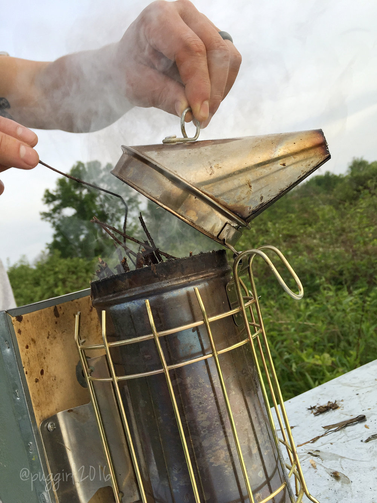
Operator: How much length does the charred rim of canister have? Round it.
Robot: 10cm
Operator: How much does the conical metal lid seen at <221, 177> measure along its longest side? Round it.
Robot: 15cm
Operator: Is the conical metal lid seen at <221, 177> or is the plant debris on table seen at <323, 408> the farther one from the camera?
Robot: The plant debris on table
